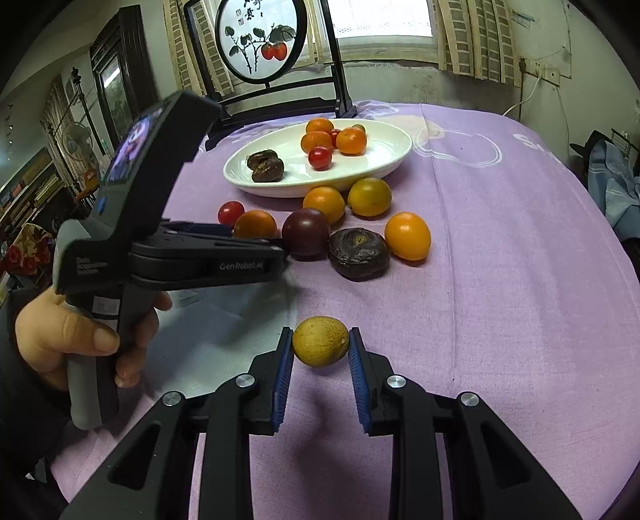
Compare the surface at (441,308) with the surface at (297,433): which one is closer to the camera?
The surface at (297,433).

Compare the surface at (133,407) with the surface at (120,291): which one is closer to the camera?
The surface at (120,291).

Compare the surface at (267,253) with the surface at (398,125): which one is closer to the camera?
The surface at (267,253).

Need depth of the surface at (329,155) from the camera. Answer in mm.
Approximately 281 mm.

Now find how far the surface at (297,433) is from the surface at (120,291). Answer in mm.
Approximately 117 mm.

